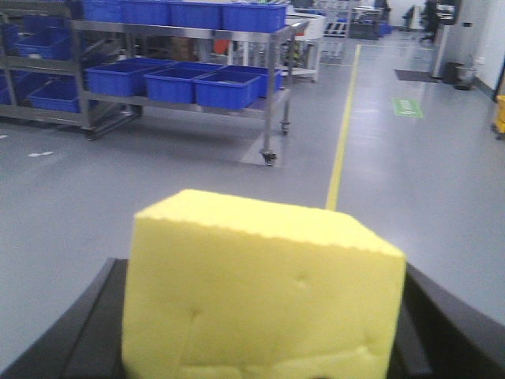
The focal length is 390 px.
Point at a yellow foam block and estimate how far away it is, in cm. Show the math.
Position in the image: (260, 287)
Edge pixels: (125, 284), (403, 284)
Apparent span = 403 - 125 = 278 px
True span ≈ 5.7 cm
Distance = focal length × true span / apparent span = 390 × 5.7 / 278 = 8.0 cm
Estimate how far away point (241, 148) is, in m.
2.98
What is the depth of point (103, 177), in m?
2.48
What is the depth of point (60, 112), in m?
3.05
